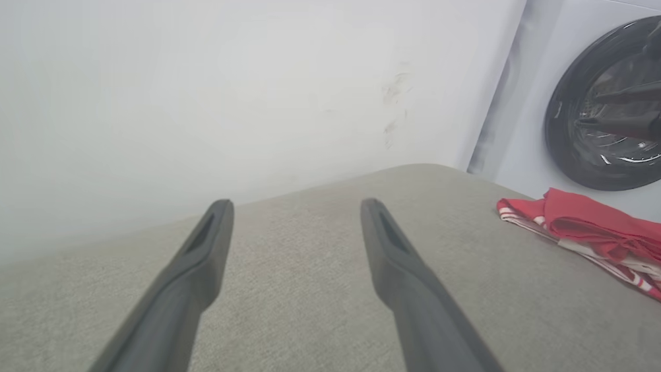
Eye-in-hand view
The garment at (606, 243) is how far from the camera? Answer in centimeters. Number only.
36.8

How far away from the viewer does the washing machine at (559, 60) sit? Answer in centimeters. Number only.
92.8

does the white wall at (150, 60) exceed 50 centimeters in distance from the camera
Nope

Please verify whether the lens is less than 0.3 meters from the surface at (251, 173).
Nope

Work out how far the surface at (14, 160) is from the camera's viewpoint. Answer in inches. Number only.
13.3

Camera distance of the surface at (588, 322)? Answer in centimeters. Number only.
28.0

